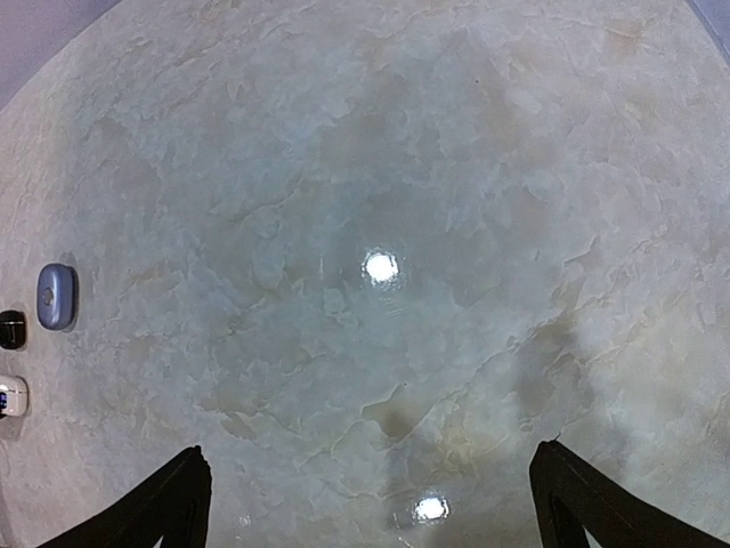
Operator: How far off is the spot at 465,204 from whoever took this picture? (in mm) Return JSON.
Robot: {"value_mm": 226}
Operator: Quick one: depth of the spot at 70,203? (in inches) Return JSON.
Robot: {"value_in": 12.3}
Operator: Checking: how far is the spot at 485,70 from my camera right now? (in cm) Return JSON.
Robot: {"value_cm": 23.1}
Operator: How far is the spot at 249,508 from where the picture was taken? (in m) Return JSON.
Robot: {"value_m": 0.238}
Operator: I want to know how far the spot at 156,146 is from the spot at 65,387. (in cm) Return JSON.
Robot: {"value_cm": 25.0}
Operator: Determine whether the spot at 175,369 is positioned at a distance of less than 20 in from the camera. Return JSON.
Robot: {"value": true}
